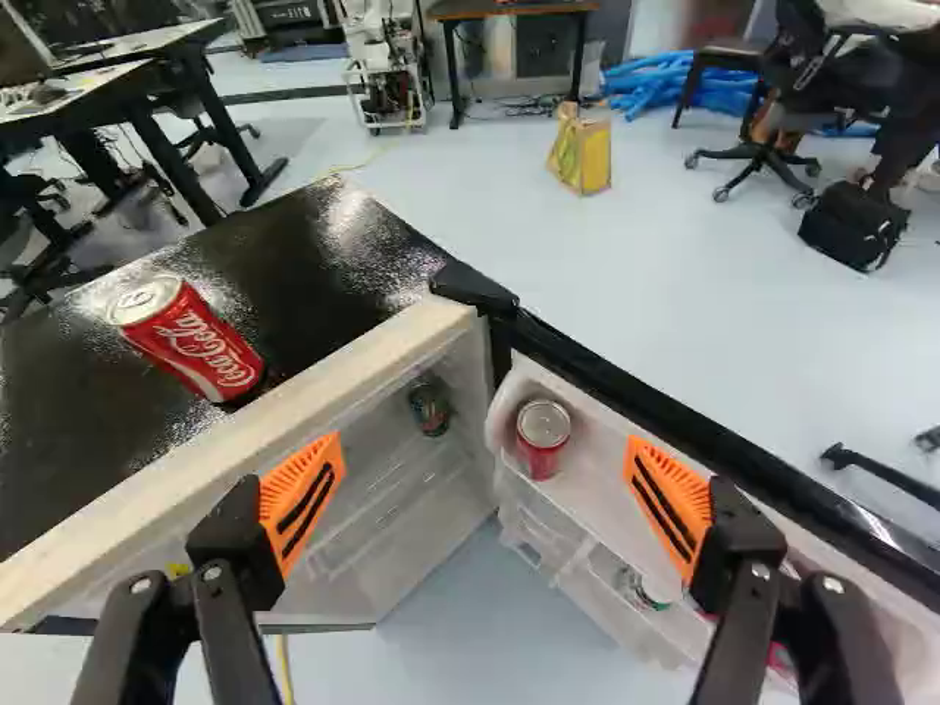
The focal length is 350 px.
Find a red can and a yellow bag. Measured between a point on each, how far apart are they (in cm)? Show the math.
Red can: pixel (165, 319), depth: about 23.9 cm
Yellow bag: pixel (579, 160), depth: about 187.0 cm
Difference across the image: about 129.7 cm
Depth difference = 187.0 - 23.9 = 163.1 cm
Straight-line distance = sqrt(difference across the image^2 + depth difference^2) = sqrt(129.7^2 + 163.1^2) = 208.4 cm
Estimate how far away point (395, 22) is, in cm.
231.1
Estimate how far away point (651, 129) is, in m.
2.41
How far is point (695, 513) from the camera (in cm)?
12.3
